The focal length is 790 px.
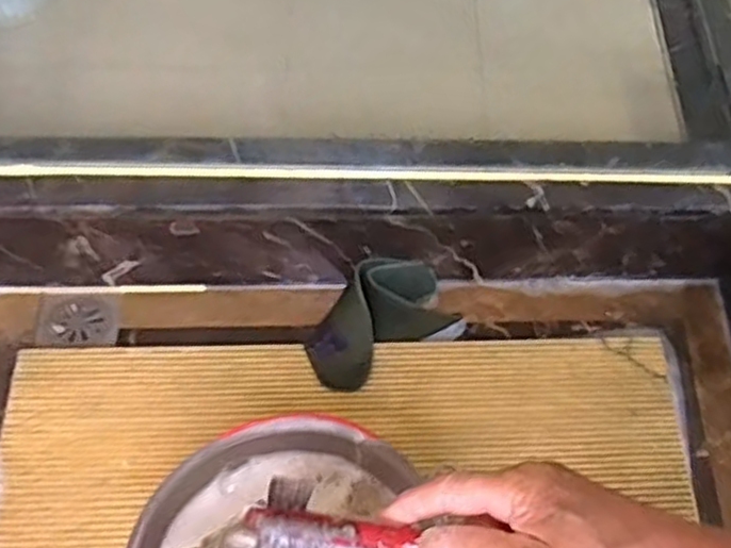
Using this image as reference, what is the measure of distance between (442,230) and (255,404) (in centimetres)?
31.3

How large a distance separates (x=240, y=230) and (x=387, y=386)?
0.844 ft

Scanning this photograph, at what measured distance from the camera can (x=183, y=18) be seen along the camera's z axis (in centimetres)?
142.2

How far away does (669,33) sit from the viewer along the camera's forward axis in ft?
4.408

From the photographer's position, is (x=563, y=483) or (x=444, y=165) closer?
(x=563, y=483)

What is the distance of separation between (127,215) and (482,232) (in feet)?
1.374

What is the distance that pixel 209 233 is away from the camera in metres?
1.007

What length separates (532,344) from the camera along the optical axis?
100.4cm

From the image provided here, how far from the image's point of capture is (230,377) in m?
0.996

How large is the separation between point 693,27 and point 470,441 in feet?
2.775

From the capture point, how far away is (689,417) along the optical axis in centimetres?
94.3

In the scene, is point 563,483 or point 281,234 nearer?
point 563,483

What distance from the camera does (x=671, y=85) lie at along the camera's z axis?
126.4cm

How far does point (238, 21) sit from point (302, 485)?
1.116 m

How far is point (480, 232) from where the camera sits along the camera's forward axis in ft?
3.255

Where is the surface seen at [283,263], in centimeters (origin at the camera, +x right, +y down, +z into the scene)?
(-9.8, -0.5, 105.5)

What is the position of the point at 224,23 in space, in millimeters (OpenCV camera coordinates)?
(-214, -385, 1418)

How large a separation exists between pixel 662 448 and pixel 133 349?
665mm

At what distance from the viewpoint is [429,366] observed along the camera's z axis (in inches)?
38.69

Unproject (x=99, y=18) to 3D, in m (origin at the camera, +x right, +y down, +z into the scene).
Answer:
(-0.404, -0.382, 1.415)
